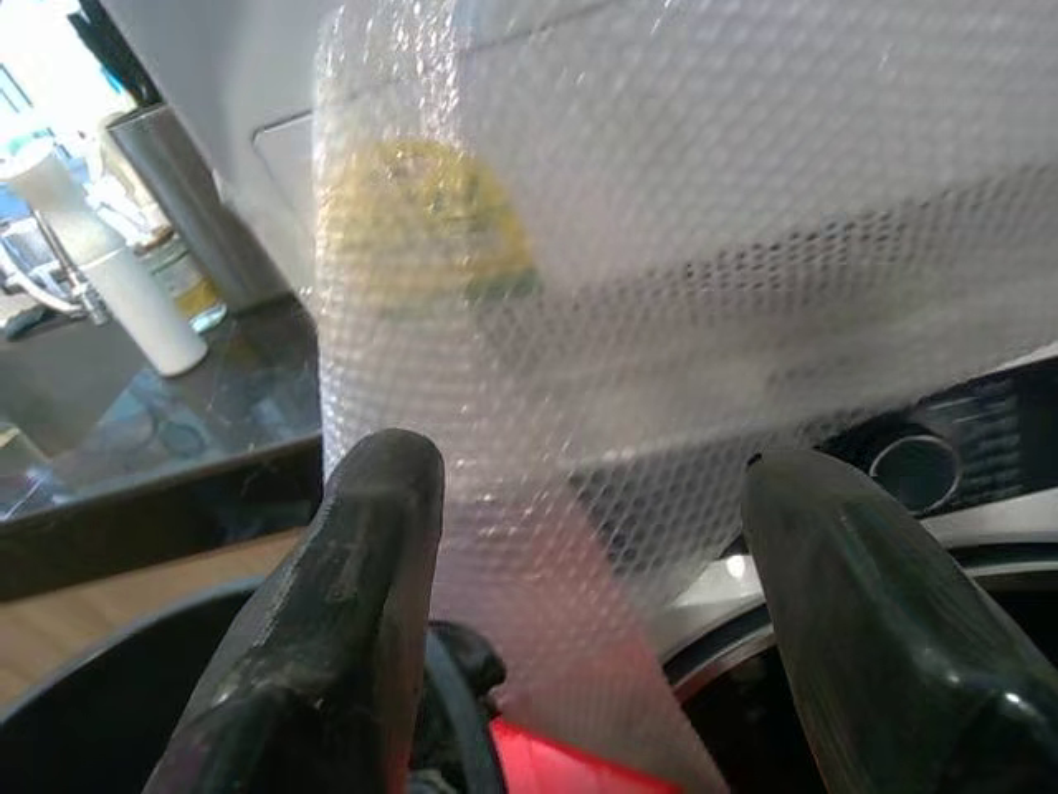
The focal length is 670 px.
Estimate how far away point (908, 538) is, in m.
0.068
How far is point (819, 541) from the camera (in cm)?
7.6
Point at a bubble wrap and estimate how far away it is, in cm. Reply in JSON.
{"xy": [640, 243], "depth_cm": 26.4}
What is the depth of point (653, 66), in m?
0.220
